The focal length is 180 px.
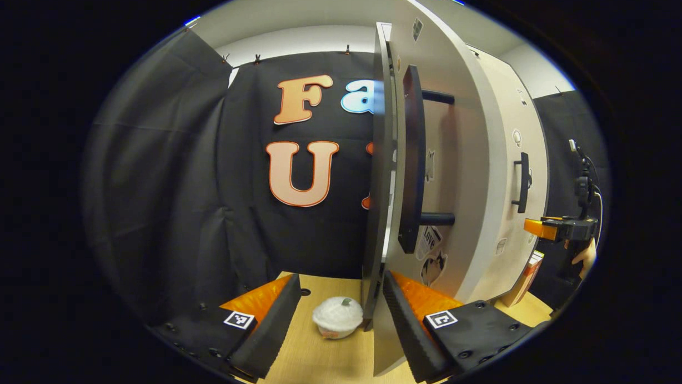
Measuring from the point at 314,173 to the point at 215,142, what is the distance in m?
0.470

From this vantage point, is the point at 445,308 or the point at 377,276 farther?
the point at 377,276

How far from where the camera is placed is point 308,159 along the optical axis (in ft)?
2.211

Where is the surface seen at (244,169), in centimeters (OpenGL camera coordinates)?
(-42.3, 11.2, -68.9)

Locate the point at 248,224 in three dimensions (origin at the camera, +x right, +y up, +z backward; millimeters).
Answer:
(-419, -167, -715)

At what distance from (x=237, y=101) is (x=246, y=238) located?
744 mm

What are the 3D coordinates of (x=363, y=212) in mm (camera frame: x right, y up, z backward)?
(87, -88, -680)

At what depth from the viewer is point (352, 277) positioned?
73.7 centimetres

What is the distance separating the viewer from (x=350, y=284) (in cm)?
65.3

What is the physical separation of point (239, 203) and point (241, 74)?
0.780m

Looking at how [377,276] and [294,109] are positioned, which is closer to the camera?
[377,276]

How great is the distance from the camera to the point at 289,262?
2.515ft

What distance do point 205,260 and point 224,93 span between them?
856mm

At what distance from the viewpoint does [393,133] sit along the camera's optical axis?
29.0cm

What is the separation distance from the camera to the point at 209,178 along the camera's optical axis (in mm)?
571

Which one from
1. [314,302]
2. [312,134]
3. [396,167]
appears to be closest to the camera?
[396,167]

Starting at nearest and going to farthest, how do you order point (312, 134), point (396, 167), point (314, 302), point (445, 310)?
point (445, 310), point (396, 167), point (314, 302), point (312, 134)

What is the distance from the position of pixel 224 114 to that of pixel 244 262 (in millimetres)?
786

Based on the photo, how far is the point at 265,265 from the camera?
0.765 m

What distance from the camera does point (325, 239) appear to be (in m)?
0.719

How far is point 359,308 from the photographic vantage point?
34.5 cm

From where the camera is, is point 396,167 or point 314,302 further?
point 314,302

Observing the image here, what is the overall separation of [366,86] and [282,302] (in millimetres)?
884
